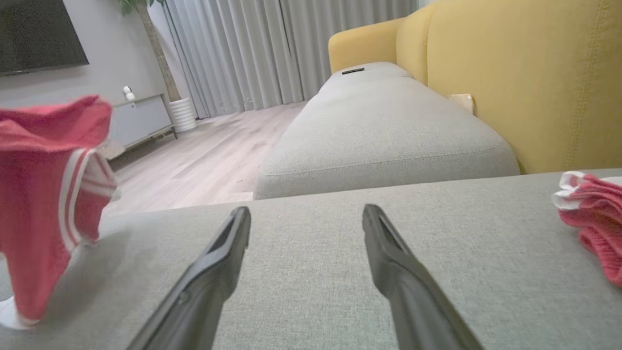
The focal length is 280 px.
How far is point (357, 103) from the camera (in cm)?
91.7
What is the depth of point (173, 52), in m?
3.663
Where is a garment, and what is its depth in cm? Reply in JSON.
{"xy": [25, 191], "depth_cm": 23.6}
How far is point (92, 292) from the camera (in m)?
0.287
